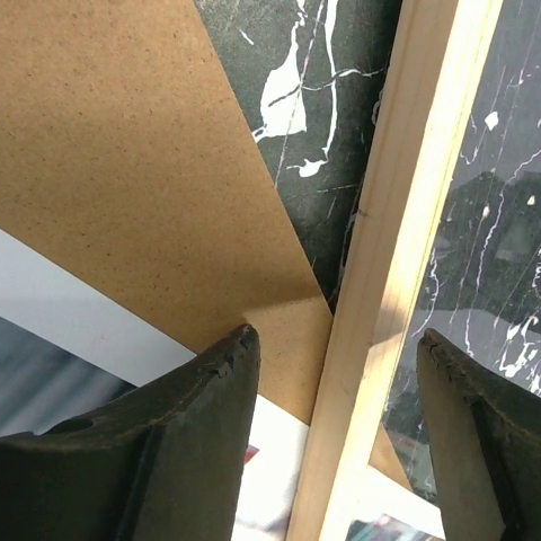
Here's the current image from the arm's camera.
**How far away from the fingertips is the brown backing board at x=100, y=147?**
3.2 in.

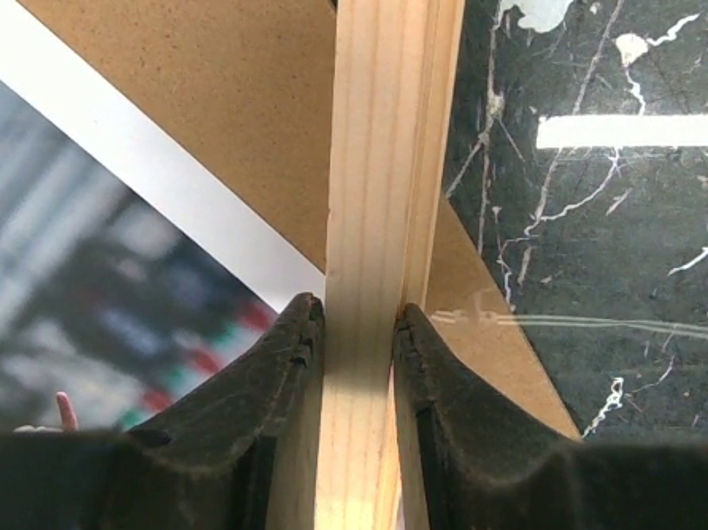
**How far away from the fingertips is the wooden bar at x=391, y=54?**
2.4 in.

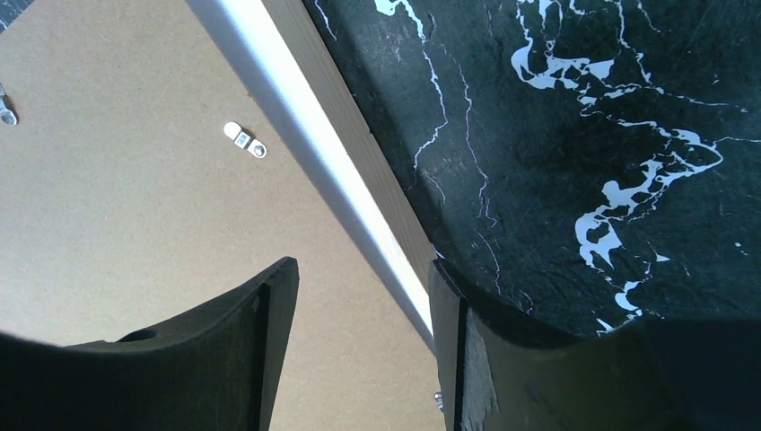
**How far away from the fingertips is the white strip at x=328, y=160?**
3.1 in.

